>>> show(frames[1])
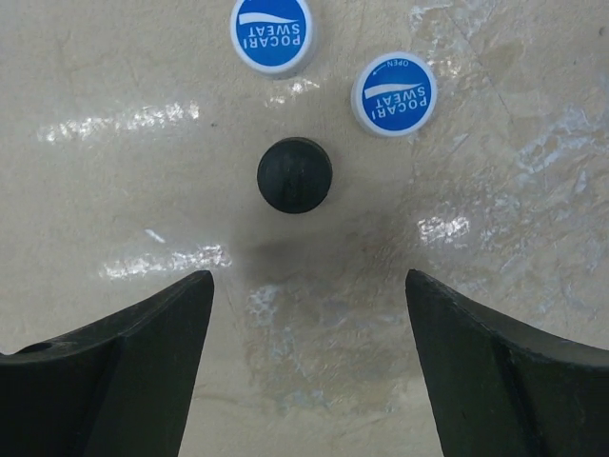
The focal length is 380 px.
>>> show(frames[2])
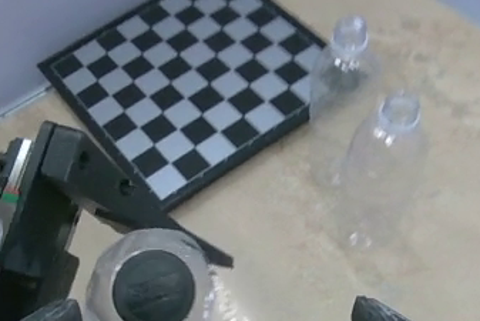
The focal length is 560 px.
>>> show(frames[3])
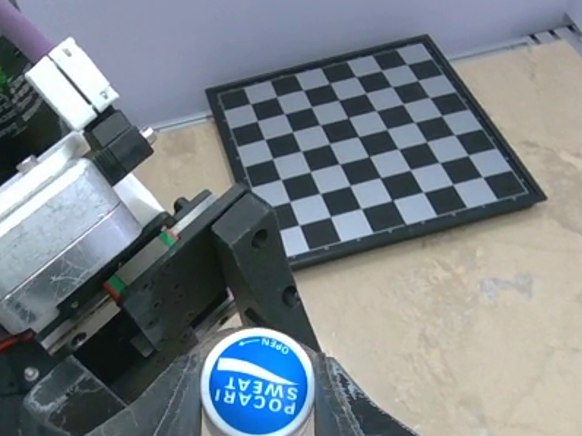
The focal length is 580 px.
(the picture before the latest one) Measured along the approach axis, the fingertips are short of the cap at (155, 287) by 1.7 in.
